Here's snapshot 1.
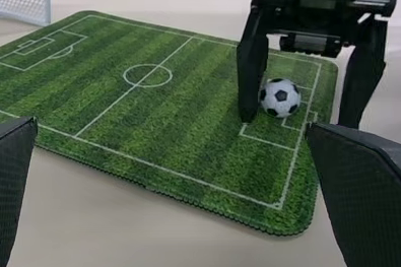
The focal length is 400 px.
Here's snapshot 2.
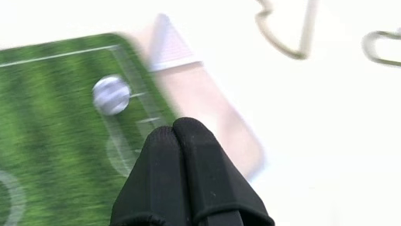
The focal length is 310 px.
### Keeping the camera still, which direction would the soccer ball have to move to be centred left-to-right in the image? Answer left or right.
right

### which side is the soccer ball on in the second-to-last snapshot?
right

